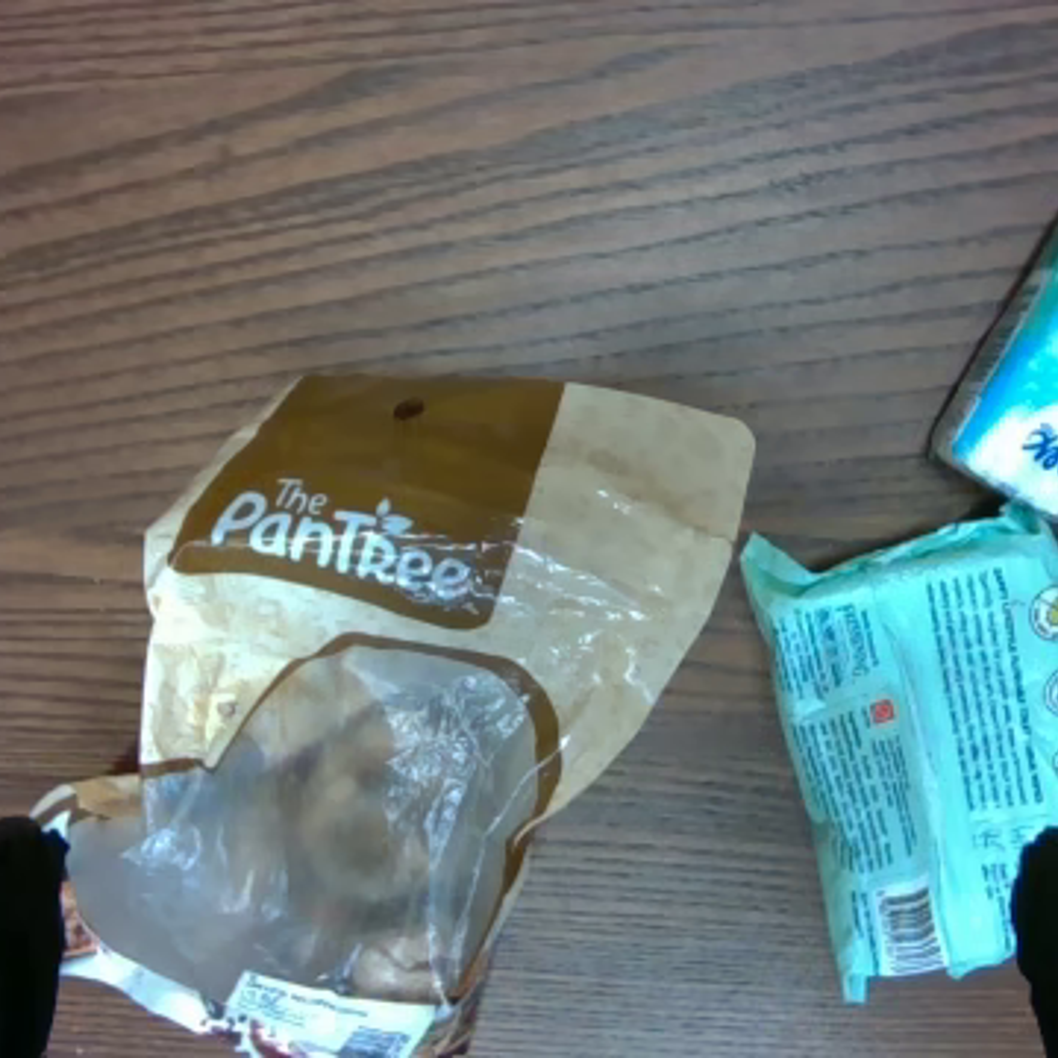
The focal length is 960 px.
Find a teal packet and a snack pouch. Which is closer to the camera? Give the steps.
Teal packet: at (927, 645), depth ≈ 22.1 cm
Snack pouch: at (442, 545), depth ≈ 19.8 cm
Comparison: 19.8 < 22.1
Answer: snack pouch
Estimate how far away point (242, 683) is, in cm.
20.9
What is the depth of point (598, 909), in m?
0.27
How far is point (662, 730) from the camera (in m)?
0.26
